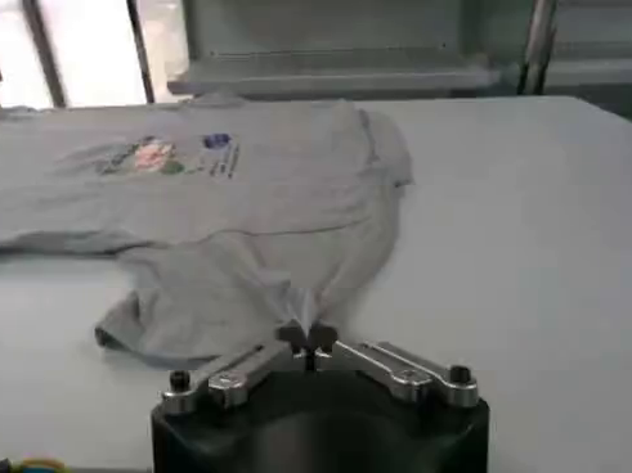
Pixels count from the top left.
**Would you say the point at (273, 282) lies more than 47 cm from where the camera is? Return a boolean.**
False

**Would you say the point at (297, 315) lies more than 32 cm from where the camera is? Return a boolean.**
False

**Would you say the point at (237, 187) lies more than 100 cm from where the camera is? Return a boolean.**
False

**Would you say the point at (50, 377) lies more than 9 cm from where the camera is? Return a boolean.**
True

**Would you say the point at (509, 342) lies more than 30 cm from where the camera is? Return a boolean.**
False

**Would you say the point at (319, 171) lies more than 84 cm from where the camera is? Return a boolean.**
False

